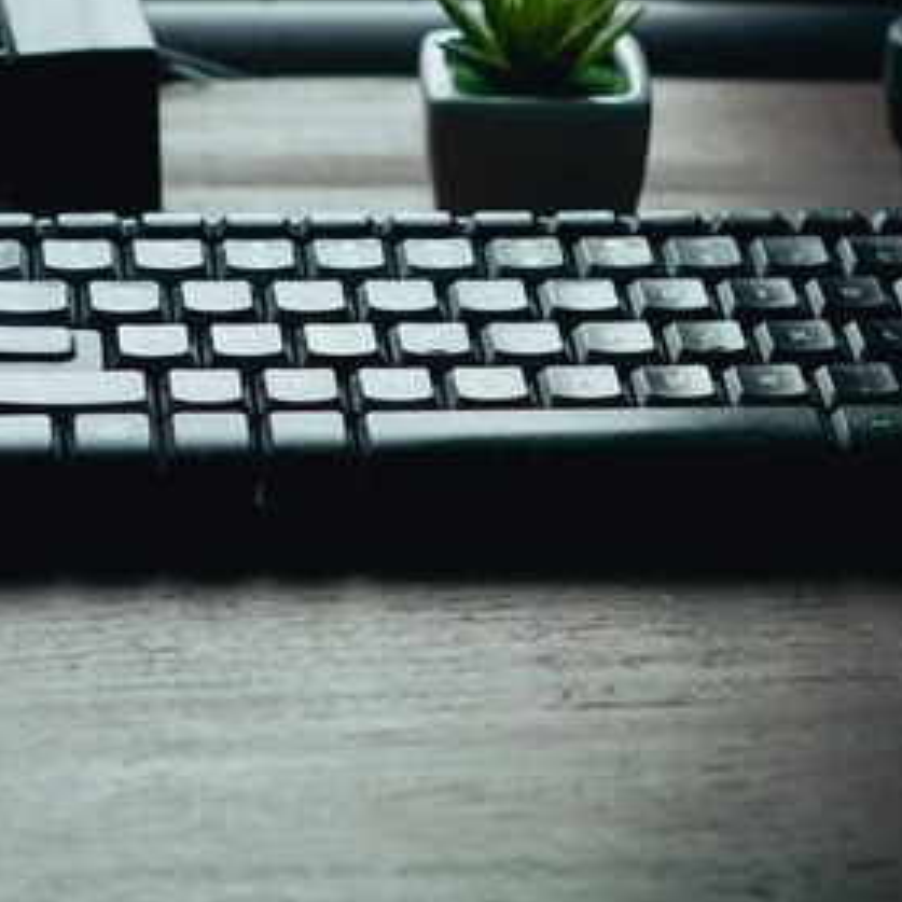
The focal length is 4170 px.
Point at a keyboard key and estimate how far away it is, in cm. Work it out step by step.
Pixel: (599, 431)
Edge pixels: (360, 431), (822, 431)
Apparent span = 822 - 360 = 462 px
Physical span ≈ 9.2 cm
Distance from the camera = focal length * physical span / apparent span = 4170 * 9.2 / 462 = 83.0 cm
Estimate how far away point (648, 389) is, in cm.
84.1
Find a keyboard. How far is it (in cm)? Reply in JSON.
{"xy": [725, 376], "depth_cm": 84.8}
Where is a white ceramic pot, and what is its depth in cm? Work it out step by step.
Pixel: (535, 140)
Edge pixels: (428, 137), (648, 147)
Apparent span = sqrt((648 - 428)^2 + (147 - 137)^2) = 220 px
Physical span ≈ 5.0 cm
Distance from the camera = focal length * physical span / apparent span = 4170 * 5.0 / 220 = 94.8 cm
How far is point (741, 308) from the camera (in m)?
0.871
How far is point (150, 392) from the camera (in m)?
0.827
